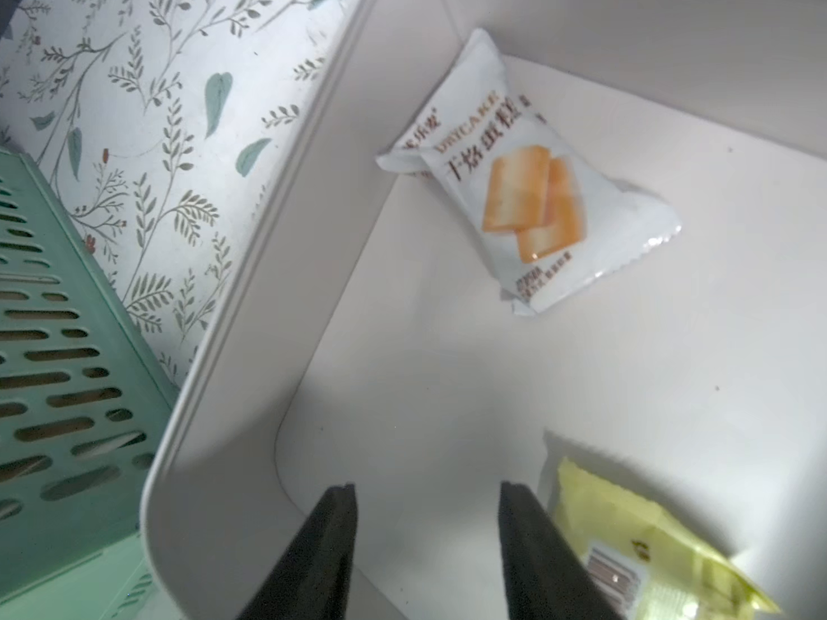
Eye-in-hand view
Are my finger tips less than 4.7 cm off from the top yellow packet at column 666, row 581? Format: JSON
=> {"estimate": false}
